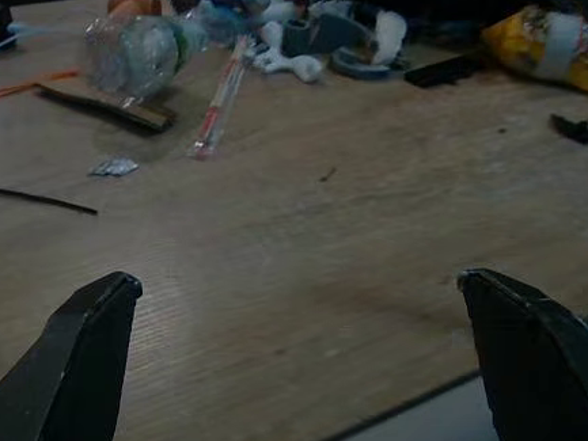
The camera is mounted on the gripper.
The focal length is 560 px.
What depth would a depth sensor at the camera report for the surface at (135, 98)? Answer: roughly 450 millimetres
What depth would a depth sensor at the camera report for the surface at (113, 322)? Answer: roughly 91 millimetres
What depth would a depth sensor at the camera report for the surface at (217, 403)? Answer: roughly 225 millimetres
